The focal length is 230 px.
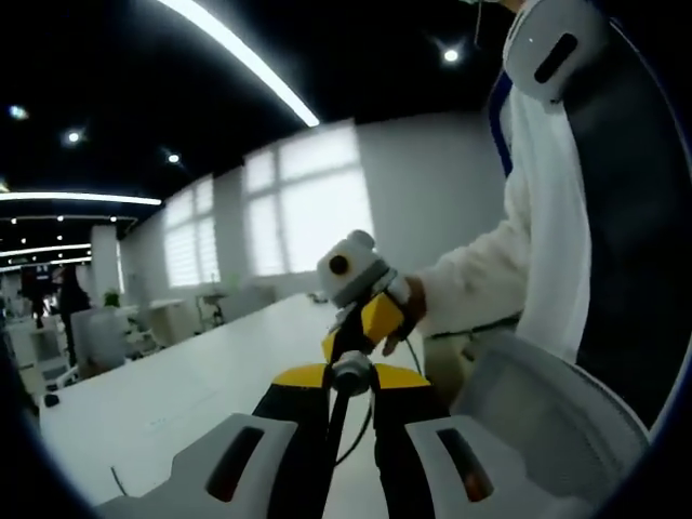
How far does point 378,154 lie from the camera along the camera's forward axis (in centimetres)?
236.8

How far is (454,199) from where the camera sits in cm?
221.5

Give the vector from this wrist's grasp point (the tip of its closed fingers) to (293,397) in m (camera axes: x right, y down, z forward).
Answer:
(-0.024, -0.007, -0.042)

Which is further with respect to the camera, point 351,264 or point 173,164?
point 173,164

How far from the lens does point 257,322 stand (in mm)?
1292

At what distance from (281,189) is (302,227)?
57.2 centimetres

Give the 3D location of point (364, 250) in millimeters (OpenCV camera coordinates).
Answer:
(18, -12, 265)

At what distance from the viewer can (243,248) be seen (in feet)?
9.433

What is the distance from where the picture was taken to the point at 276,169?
2.682 m

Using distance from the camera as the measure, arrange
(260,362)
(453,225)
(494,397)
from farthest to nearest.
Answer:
(453,225) > (260,362) > (494,397)

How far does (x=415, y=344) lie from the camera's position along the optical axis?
736 mm

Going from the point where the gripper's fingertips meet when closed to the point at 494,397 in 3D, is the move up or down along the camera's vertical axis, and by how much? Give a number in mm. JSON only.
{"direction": "down", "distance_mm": 111}

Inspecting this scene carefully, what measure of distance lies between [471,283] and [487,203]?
2.338 m

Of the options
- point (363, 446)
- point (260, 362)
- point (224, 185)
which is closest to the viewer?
point (363, 446)

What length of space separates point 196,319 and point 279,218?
2078 mm

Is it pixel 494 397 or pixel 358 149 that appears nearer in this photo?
pixel 494 397

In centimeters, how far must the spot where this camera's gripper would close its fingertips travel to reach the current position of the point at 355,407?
43.0

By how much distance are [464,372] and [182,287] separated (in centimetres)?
429.7

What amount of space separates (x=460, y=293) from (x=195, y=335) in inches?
143.27

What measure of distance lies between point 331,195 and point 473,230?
163.5 centimetres

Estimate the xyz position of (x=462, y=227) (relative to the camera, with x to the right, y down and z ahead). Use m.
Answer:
(1.213, -0.357, 2.222)

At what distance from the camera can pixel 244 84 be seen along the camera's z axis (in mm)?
1681

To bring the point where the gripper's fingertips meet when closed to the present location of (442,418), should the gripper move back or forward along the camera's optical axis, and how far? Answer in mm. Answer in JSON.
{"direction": "back", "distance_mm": 58}

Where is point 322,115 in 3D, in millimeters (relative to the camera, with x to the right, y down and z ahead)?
(-331, -1839, 2455)

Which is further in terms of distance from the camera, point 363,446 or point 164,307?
point 164,307

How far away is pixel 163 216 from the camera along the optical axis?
10.797ft

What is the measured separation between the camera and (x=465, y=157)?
6.985ft
